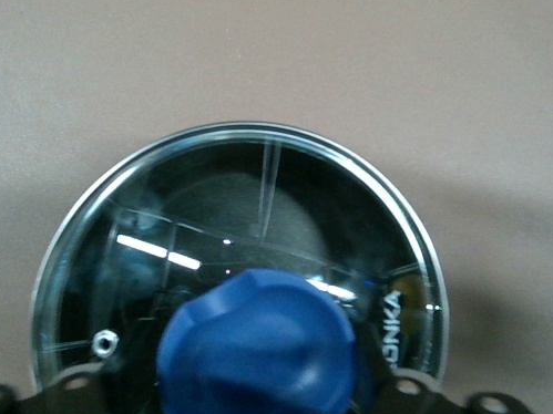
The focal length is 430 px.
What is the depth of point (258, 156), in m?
0.210
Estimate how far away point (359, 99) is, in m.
0.276
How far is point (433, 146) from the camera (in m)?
0.280
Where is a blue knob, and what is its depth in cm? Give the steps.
Location: (255, 360)
Edges: (156, 361), (354, 361)
Apparent size = 354 - 156 = 198 px
True size ≈ 5.9 cm
Distance from the camera = focal length · true size / apparent size = 430 · 5.9 / 198 = 12.8 cm
